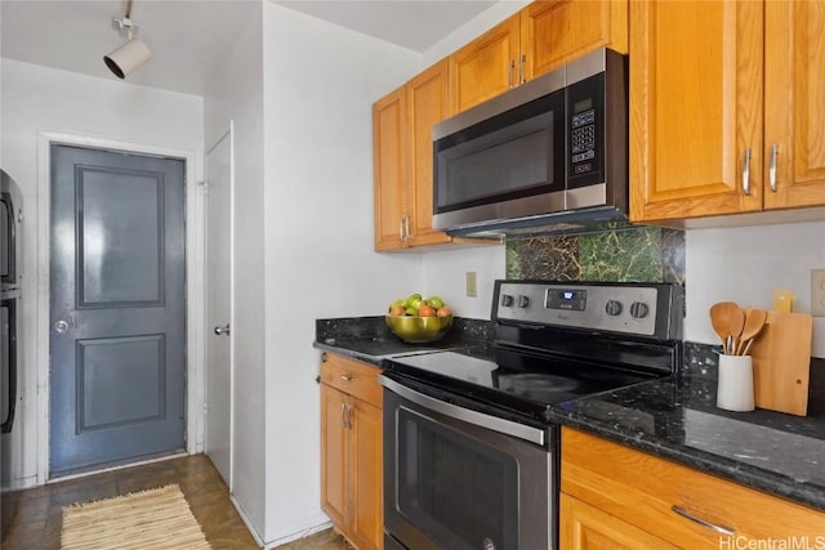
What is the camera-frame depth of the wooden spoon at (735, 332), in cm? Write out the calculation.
Opposite edges: (734, 303), (733, 355)
Physical size parallel to the image plane ≈ 13.2 cm
Size in pixels = √((734 - 733)² + (355 - 303)²) = 52 px
Focal length ≈ 470 px
Distance from the camera = focal length · physical size / size in pixels = 470 · 13.2 / 52 = 119.3 cm
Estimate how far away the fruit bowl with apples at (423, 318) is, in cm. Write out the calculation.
Opposite edges: (384, 317), (453, 317)
Physical size parallel to the image plane ≈ 32.4 cm
Size in pixels = 453 - 384 = 69 px
Distance from the camera = focal length · physical size / size in pixels = 470 · 32.4 / 69 = 220.7 cm
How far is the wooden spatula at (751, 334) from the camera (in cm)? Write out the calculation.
Opposite edges: (755, 308), (746, 355)
Physical size parallel to the image plane ≈ 12.0 cm
Size in pixels = √((755 - 746)² + (355 - 308)²) = 48 px
Distance from the camera = focal length · physical size / size in pixels = 470 · 12.0 / 48 = 117.5 cm
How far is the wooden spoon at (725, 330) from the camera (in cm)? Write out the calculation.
Opposite edges: (717, 302), (733, 353)
Physical size parallel to the image plane ≈ 13.9 cm
Size in pixels = √((733 - 717)² + (353 - 302)²) = 53 px
Distance from the camera = focal length · physical size / size in pixels = 470 · 13.9 / 53 = 123.3 cm
